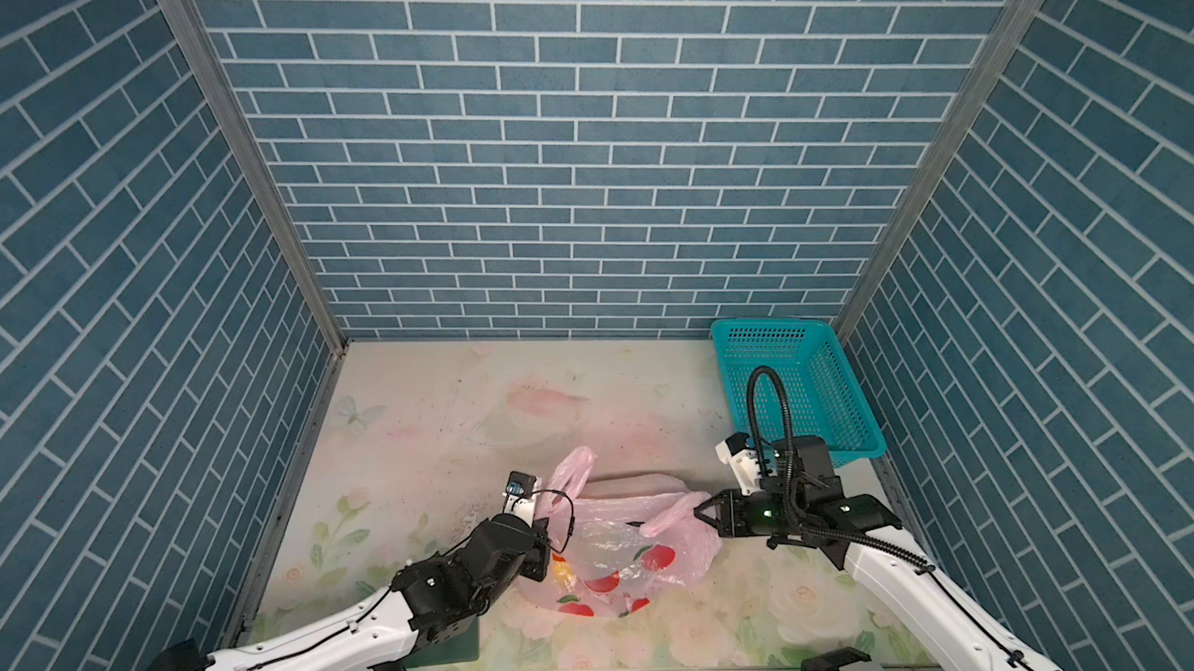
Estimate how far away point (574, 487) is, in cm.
77.9
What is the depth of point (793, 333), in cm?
115.7
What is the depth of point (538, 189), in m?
0.985
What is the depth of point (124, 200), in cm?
67.2
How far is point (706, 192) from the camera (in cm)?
98.7
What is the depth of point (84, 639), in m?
0.606
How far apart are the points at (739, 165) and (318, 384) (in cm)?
100.6
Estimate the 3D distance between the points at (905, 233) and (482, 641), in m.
1.080
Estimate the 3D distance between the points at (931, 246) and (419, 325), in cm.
106.6
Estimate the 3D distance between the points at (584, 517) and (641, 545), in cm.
9.5
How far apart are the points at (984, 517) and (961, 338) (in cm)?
29.5
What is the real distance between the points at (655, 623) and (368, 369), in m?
0.817
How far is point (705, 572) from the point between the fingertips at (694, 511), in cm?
9.0
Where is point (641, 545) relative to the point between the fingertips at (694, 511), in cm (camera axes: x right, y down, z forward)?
-8.9, 4.1, -4.0
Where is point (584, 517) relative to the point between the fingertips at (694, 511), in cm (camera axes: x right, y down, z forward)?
-17.1, 0.7, -0.7
